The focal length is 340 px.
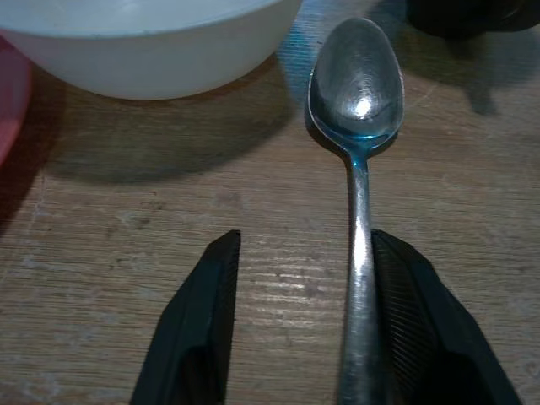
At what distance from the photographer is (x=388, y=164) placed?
0.423 feet

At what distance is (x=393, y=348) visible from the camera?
8.1 centimetres

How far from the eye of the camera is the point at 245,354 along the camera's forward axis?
0.094 metres

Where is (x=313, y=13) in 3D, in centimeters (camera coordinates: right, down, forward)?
(2.3, -9.5, 17.6)

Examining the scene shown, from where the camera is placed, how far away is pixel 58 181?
121mm

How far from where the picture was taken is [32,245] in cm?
10.9

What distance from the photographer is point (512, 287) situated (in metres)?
0.107

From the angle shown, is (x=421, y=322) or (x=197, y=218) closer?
(x=421, y=322)

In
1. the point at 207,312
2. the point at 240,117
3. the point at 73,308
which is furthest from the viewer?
the point at 240,117

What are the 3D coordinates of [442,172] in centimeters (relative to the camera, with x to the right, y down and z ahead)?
(6.6, -0.9, 12.8)

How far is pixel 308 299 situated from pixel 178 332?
0.151 ft

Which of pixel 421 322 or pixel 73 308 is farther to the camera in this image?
pixel 73 308

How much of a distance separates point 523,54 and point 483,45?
1.9 cm

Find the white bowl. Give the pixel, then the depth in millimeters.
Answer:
(143, 43), 94 millimeters

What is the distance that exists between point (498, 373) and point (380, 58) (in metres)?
0.104

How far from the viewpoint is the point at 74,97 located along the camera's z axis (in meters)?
0.141

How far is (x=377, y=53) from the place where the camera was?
12.5cm

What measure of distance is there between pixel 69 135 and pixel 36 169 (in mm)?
18
